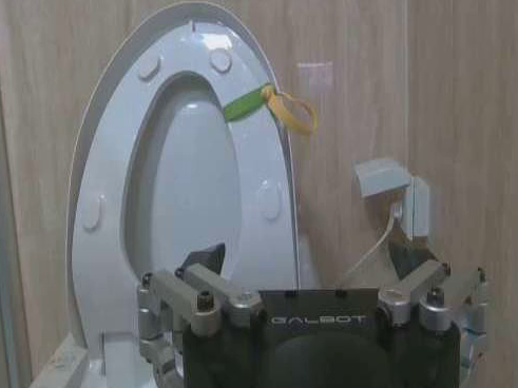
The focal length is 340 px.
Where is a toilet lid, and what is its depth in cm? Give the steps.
Pixel: (171, 180)
Edge pixels: (70, 184), (291, 173)
Size in the image = √((291 - 70)² + (184 - 173)²) = 221 px
True size ≈ 36.6 cm
Depth = focal length · true size / size in the image = 340 · 36.6 / 221 = 56.3 cm
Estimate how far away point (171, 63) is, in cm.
59.1
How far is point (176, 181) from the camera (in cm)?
60.5
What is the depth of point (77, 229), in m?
0.547
